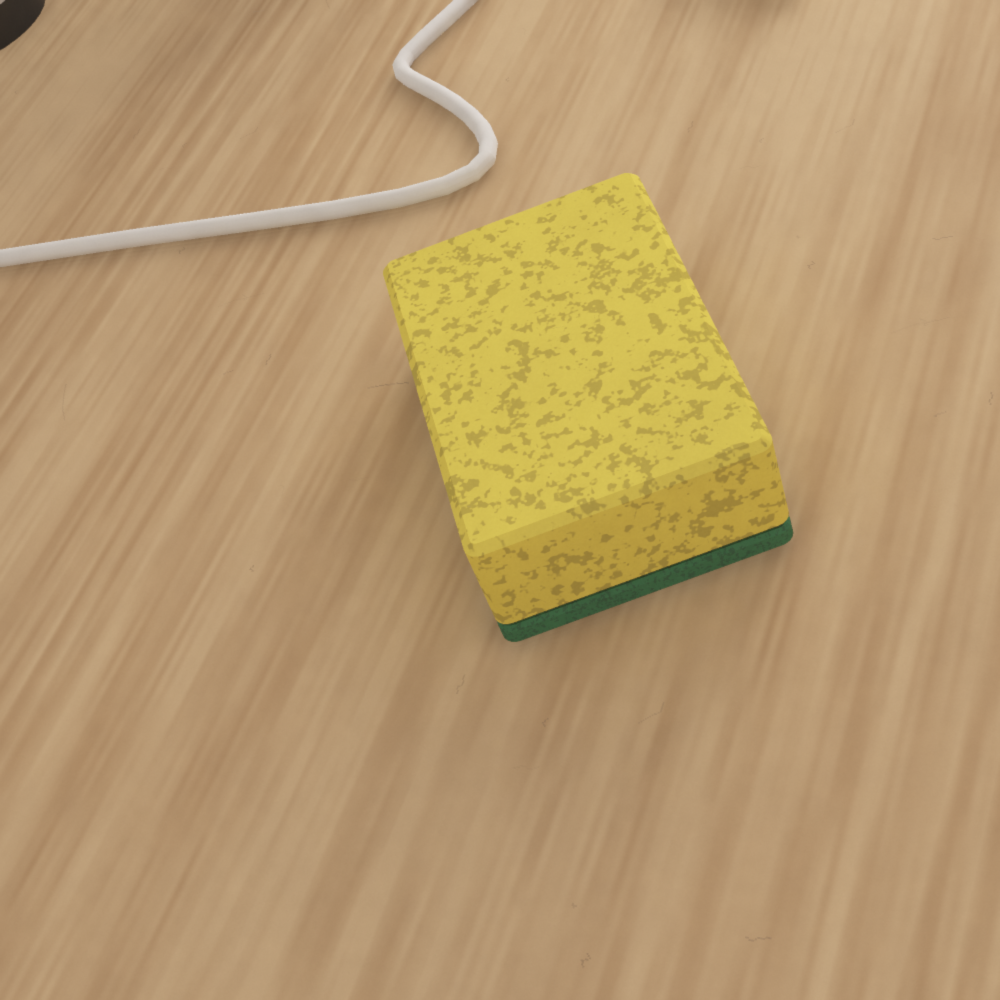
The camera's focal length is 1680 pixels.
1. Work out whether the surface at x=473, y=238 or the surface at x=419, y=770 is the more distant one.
The surface at x=473, y=238
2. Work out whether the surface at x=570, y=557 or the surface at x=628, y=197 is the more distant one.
The surface at x=628, y=197
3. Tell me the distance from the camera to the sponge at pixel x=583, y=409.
378 mm
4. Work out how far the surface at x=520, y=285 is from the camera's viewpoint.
412 mm
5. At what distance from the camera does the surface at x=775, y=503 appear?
370 mm
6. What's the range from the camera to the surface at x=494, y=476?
372 mm
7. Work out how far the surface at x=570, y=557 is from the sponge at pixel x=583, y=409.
35 mm
